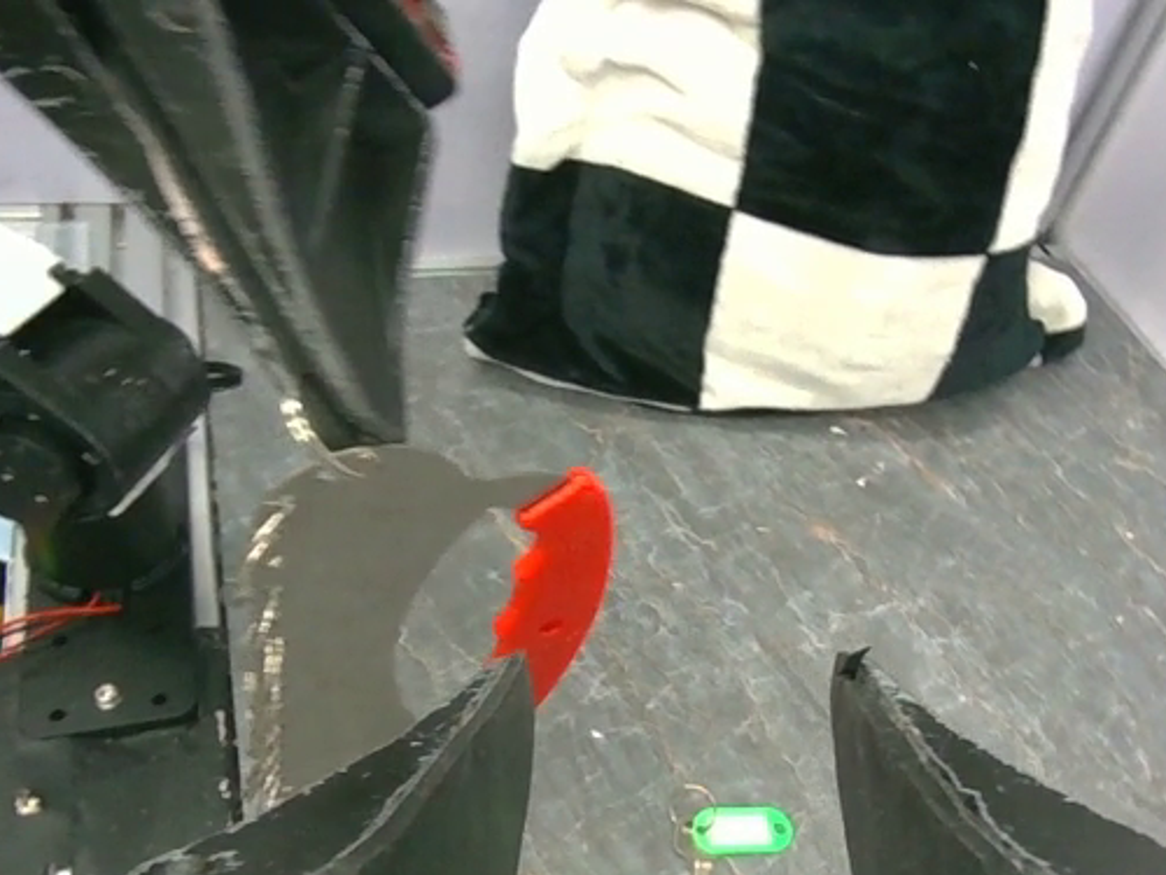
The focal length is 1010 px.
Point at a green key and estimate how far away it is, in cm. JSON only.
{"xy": [735, 829], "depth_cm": 46.8}
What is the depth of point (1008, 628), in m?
0.59
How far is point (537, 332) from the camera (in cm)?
62.1
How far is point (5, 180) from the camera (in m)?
0.64
